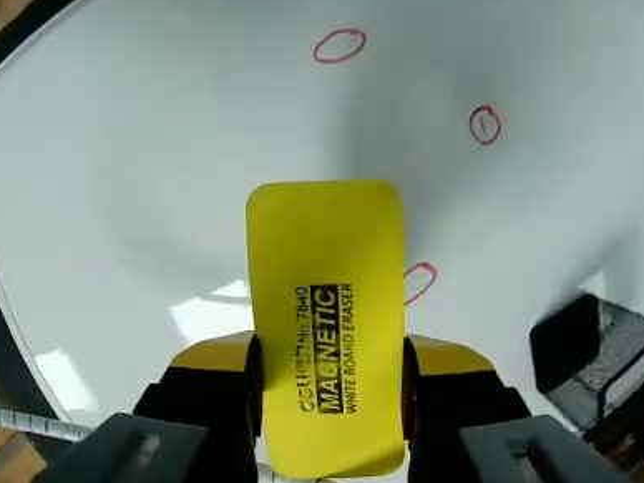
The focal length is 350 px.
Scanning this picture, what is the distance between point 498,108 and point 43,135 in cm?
35.4

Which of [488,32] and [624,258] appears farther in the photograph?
[624,258]

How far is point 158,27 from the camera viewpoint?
7.83 inches

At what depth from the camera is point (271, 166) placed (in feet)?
0.708

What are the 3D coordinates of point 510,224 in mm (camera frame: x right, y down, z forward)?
(133, -8, 223)

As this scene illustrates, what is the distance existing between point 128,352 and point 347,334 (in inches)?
8.77

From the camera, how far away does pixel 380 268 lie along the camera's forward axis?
0.096 meters

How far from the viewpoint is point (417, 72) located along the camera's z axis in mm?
206

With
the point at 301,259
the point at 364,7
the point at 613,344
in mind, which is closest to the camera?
the point at 301,259

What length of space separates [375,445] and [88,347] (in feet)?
0.839

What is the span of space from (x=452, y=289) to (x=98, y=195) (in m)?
0.261

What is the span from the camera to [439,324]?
0.234 m

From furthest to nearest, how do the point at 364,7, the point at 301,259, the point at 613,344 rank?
the point at 613,344
the point at 364,7
the point at 301,259

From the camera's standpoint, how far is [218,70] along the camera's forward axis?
0.205 metres

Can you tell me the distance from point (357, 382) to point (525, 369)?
22.5cm

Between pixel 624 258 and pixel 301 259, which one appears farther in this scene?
pixel 624 258

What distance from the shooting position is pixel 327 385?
0.096 metres

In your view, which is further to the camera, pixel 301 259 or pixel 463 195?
pixel 463 195

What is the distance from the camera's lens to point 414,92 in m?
0.208

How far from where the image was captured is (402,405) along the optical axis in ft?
0.306

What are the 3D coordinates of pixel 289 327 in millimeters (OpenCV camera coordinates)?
(-9, 25, 97)

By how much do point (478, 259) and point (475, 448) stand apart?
0.632ft

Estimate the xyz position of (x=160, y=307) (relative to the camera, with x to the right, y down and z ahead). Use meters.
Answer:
(-0.116, 0.051, 0.231)
